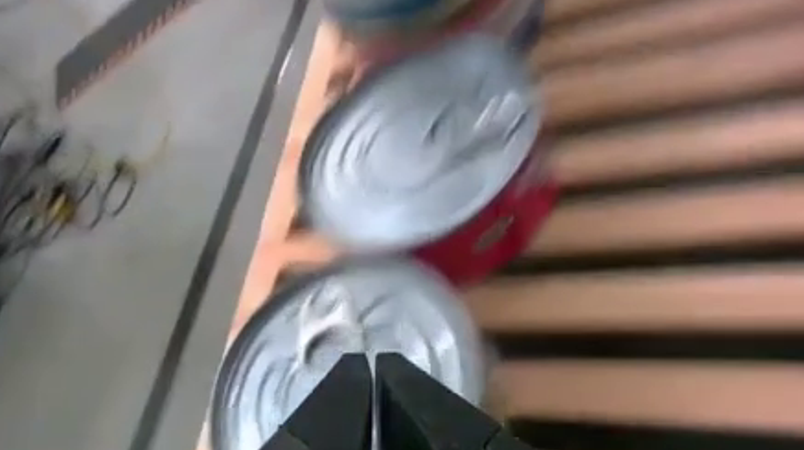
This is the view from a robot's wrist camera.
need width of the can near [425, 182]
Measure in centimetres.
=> 7.8 centimetres
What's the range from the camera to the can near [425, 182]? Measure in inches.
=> 7.4 inches
